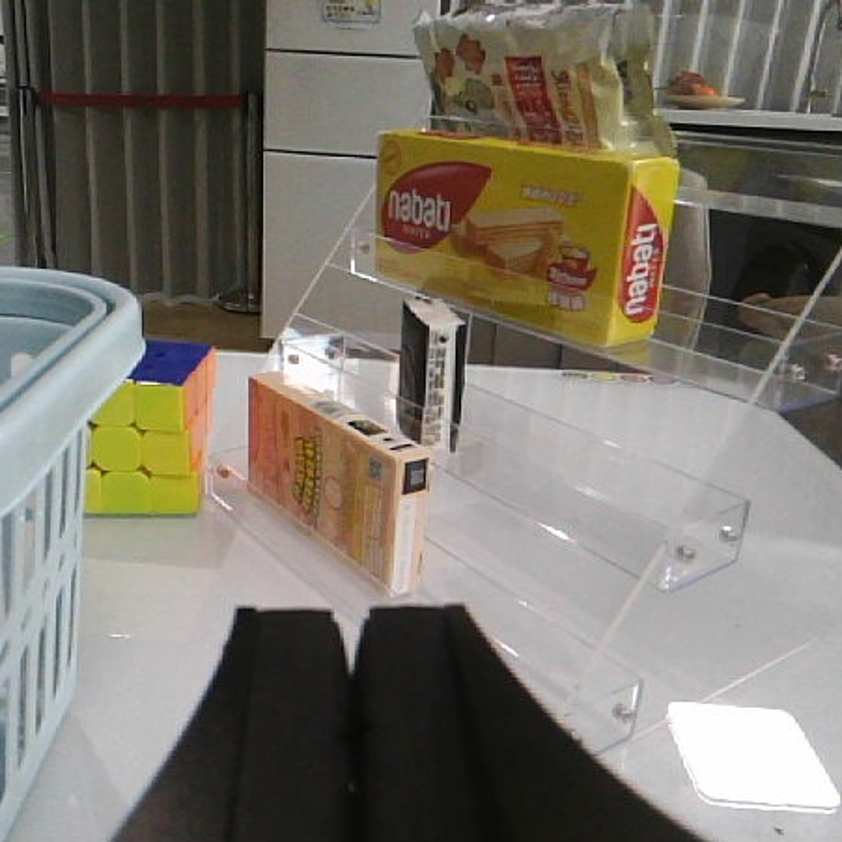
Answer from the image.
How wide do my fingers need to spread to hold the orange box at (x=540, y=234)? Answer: 3.6 in.
